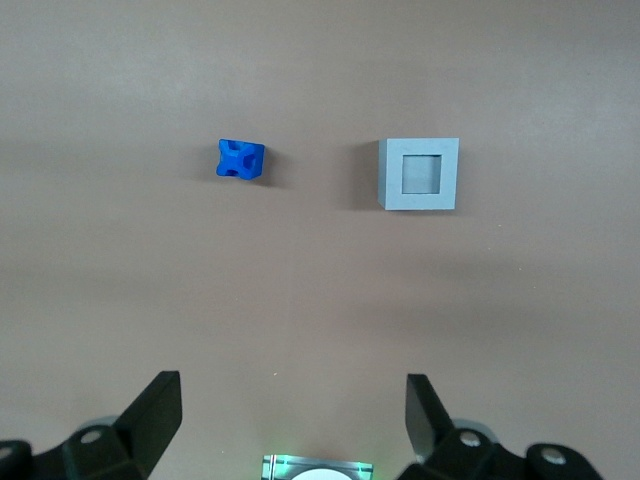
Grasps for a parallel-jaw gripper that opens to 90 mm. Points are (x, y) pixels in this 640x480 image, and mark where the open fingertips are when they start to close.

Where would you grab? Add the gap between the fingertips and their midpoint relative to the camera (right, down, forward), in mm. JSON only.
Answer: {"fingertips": [[215, 155], [263, 163]], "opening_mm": 63, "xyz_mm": [-110, -106, 501]}

